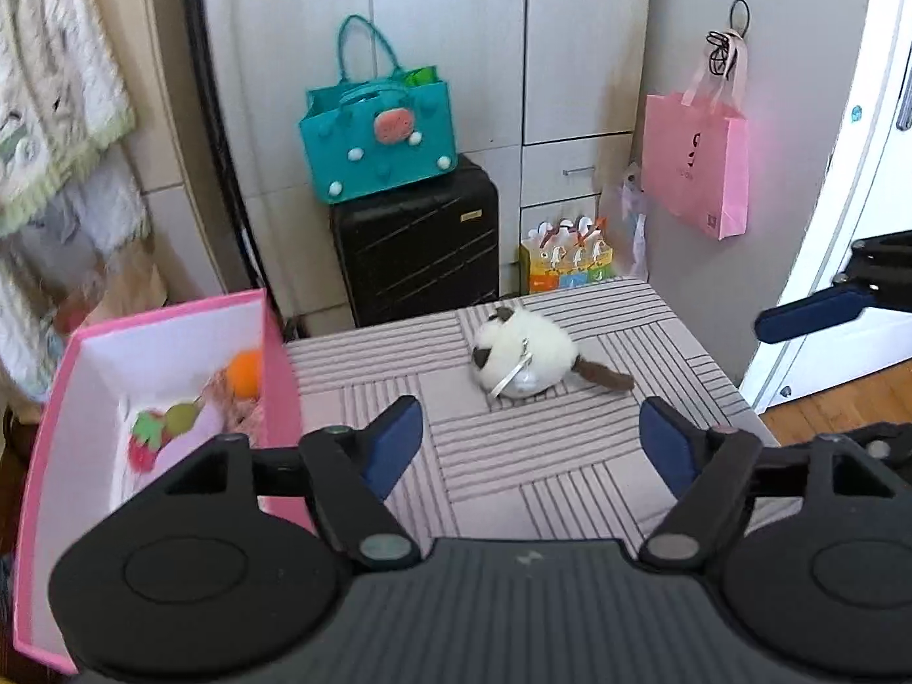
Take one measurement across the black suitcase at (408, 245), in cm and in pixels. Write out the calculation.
Physical span ≈ 35.2 cm
Edge pixels: (339, 262), (498, 223)
Apparent span = √((498 - 339)² + (262 - 223)²) = 164 px
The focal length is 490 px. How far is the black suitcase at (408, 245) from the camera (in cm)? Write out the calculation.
Depth = focal length · physical span / apparent span = 490 · 35.2 / 164 = 105.2 cm
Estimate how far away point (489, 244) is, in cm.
109.0
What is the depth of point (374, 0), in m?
0.863
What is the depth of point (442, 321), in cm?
50.2
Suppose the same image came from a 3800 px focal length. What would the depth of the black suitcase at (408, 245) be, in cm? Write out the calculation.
Depth = focal length · physical span / apparent span = 3800 · 35.2 / 164 = 815.6 cm
